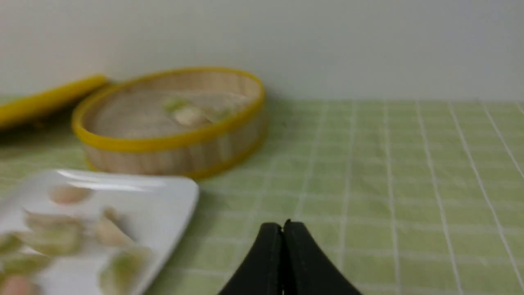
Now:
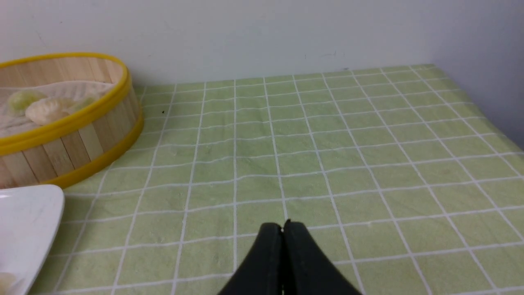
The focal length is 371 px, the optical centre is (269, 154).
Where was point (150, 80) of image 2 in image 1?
[276, 95]
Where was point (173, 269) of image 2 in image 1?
hidden
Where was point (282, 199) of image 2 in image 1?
[392, 222]
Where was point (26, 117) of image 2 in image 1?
[173, 118]
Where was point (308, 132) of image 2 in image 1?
[426, 161]
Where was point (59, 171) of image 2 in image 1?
[195, 167]
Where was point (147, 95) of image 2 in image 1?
[272, 109]
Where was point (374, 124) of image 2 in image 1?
[504, 161]
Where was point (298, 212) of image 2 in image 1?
[407, 238]
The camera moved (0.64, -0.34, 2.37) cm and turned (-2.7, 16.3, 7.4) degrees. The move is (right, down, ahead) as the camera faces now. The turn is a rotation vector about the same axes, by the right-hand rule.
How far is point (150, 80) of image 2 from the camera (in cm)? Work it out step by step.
In image 1: (276, 95)
Lens distortion: small
Without the rotation = (276, 95) rotated by (2.7, -16.3, -7.4) degrees = (159, 81)
Shift in x = 159 − 150 = 9 px, too small to triangulate
Estimated depth ≈ 61.0 cm
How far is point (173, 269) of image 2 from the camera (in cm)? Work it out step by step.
In image 1: hidden, so can't triangulate
Estimated depth ≈ 30.1 cm
